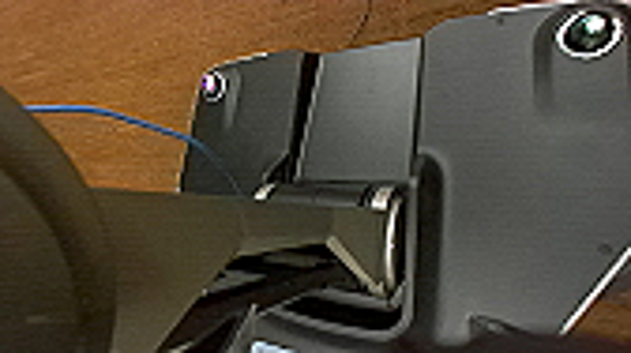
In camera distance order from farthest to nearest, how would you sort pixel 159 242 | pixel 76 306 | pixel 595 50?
pixel 595 50, pixel 159 242, pixel 76 306

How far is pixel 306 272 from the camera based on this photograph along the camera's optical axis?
274mm

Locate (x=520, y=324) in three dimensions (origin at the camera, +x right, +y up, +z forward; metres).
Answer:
(0.212, -0.154, 0.349)

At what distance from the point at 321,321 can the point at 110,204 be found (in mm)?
348

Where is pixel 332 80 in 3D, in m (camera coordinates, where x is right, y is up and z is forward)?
(0.029, 0.156, 0.555)

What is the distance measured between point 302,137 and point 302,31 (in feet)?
1.490

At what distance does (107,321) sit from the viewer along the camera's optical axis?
10.2 centimetres

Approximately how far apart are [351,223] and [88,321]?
228 mm

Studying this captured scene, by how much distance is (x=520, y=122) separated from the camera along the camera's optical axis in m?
0.388

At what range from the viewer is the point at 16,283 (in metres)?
0.091

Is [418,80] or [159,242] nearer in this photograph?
[159,242]

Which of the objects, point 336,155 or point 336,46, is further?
point 336,46

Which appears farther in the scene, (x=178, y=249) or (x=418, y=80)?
(x=418, y=80)

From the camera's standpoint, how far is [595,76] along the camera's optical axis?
14.30 inches

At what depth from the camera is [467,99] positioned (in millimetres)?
417

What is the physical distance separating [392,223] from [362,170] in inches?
5.86

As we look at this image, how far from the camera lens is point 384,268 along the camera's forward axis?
34.3 cm

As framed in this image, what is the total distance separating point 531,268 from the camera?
35.7cm

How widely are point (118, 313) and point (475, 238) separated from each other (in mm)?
362

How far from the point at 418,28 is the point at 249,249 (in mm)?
704

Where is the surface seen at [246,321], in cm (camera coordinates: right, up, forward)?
(-3.7, -7.8, 18.2)

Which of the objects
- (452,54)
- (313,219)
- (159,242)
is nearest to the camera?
(159,242)

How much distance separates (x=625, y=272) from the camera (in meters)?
0.333
